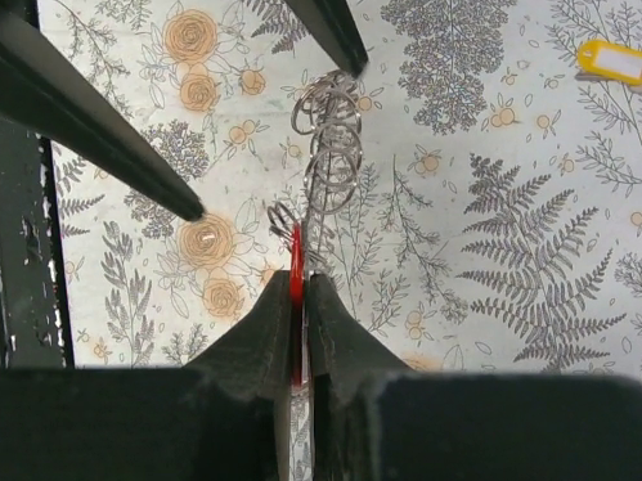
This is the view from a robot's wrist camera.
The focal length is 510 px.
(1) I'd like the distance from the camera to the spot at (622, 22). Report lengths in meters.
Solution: approx. 0.335 m
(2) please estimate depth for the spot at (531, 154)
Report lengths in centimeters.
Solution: approx. 34.0 cm
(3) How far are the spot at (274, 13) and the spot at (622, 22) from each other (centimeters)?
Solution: approx. 23.5 cm
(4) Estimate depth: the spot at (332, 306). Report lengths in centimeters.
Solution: approx. 11.2 cm
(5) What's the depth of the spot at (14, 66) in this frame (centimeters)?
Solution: approx. 9.3 cm
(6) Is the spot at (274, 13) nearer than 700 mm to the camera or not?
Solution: yes
